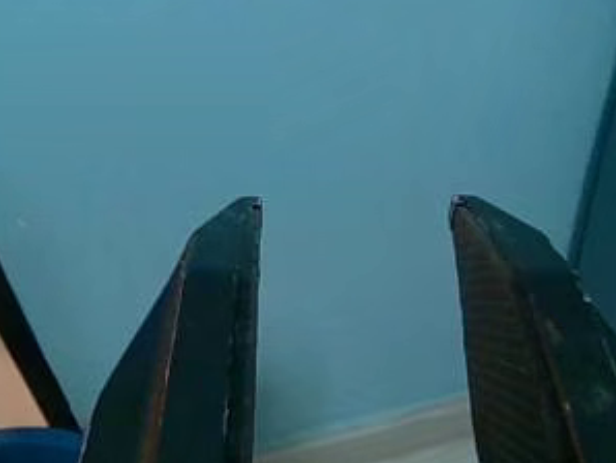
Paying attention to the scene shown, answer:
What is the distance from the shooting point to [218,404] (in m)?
0.075

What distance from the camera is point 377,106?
1.739 feet

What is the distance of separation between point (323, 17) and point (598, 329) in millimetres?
407

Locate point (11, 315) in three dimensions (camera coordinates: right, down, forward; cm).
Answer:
(-21.3, 5.9, 61.0)

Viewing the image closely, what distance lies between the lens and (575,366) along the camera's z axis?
0.078 metres

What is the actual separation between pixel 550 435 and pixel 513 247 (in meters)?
0.024

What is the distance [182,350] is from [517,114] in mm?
519

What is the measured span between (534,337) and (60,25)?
401mm

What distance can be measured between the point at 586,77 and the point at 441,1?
0.136 m

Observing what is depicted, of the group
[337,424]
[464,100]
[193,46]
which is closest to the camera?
[193,46]

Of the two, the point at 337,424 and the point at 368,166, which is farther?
the point at 337,424

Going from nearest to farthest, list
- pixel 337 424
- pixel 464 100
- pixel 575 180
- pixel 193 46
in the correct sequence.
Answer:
1. pixel 193 46
2. pixel 464 100
3. pixel 575 180
4. pixel 337 424

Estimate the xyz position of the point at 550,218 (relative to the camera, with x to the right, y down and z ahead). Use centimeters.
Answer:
(18.9, -1.2, 66.6)

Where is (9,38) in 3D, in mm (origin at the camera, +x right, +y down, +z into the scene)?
(-159, -102, 431)

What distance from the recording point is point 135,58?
46.0 centimetres

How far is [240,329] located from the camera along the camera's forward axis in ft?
0.272

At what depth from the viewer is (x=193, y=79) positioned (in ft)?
1.575

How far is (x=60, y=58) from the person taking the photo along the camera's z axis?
449 mm

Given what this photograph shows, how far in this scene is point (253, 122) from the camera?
0.517 m

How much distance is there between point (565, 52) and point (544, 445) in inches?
19.59

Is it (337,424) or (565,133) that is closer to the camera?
(565,133)

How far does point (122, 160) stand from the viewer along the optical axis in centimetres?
51.6
